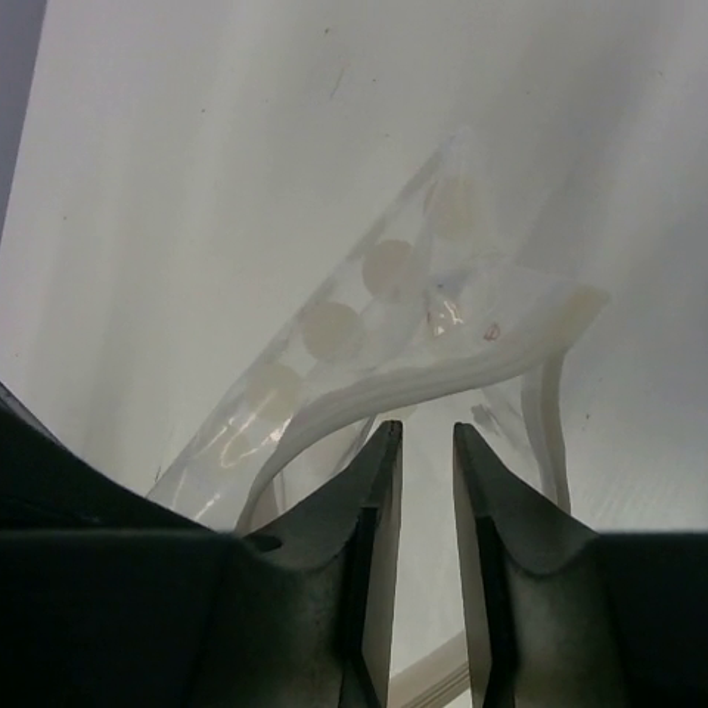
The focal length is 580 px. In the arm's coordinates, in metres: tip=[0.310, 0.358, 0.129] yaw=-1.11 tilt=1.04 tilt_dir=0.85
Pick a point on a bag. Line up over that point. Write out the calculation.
Bag: at (381, 295)
Spot straight below the gripper: (572, 417)
Error right in the image: about -0.096 m
Error up in the image: about 0.060 m
Image right, in the arm's axes = (cos(yaw), sin(yaw)) = (cos(-1.11), sin(-1.11)) = (0.445, -0.896)
Image up, in the arm's axes = (-sin(yaw), cos(yaw)) = (0.896, 0.445)
Move = error right * image right + error up * image up = -0.096 * (0.445, -0.896) + 0.060 * (0.896, 0.445) = (0.011, 0.113) m
Target = tip + move = (0.310, 0.358) + (0.011, 0.113) = (0.321, 0.471) m
Distance to move = sqrt(0.011^2 + 0.113^2) = 0.114 m
Lined up before moving (within 0.02 m)? 0.114 >= 0.02, so no
